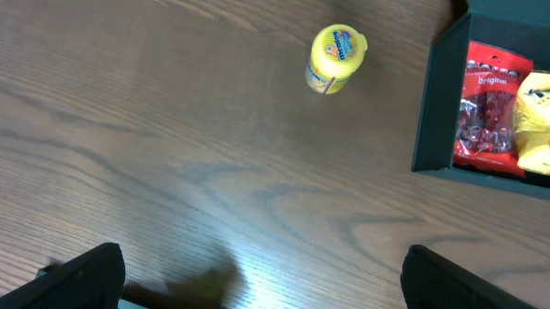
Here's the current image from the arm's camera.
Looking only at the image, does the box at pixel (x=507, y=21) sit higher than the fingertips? Yes.
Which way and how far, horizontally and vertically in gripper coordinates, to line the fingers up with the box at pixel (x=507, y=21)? 27.1 cm to the right; 5.7 cm up.
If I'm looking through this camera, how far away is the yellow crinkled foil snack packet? 36.7 cm.
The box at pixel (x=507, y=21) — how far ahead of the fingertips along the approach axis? 29.0 cm.
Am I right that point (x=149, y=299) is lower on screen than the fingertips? Yes.
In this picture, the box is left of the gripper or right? Right.
